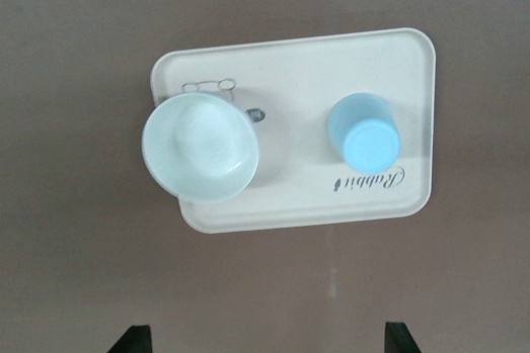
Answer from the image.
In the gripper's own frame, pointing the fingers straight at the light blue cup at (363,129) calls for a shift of 7.4 cm to the right and 9.3 cm up.
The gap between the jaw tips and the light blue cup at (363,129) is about 24.3 cm.
